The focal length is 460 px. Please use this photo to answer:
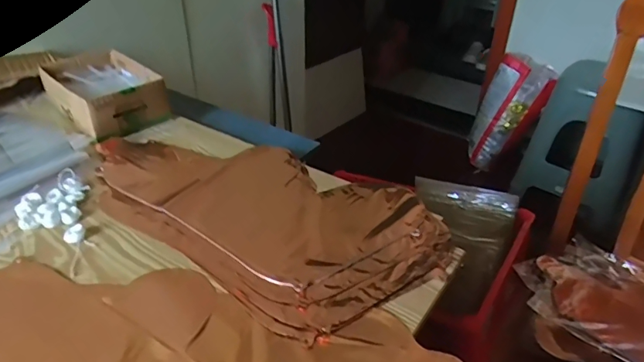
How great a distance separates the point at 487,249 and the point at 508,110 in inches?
57.43

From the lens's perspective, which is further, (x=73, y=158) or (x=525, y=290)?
(x=525, y=290)

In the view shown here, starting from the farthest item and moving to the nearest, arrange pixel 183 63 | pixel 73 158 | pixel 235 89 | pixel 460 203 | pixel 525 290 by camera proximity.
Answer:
pixel 235 89, pixel 183 63, pixel 460 203, pixel 525 290, pixel 73 158

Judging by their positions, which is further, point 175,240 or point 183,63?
point 183,63

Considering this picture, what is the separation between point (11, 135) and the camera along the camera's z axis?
2.307 feet

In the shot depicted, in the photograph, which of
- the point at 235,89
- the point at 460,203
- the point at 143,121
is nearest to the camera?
the point at 143,121

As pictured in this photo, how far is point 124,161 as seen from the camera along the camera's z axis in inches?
25.75

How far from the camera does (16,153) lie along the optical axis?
2.173 ft

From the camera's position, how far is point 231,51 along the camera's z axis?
1.391m

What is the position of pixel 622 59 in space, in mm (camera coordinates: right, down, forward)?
(435, -175, 665)

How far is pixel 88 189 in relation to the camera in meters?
0.602

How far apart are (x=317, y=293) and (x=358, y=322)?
2.01 inches

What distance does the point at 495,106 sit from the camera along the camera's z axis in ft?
6.833

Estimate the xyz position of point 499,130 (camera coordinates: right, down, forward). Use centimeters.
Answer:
(79.6, -22.8, 207.8)

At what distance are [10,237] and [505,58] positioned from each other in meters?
2.075

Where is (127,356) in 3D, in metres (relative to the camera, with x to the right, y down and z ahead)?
(-0.165, 0.148, 0.396)

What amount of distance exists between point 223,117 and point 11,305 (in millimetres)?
433

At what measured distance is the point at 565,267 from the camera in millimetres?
843

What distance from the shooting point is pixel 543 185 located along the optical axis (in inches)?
72.60

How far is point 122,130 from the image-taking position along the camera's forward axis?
0.704 metres

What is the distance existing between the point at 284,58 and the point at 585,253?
0.941 metres

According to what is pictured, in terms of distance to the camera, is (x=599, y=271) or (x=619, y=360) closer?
(x=619, y=360)

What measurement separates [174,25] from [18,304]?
888mm
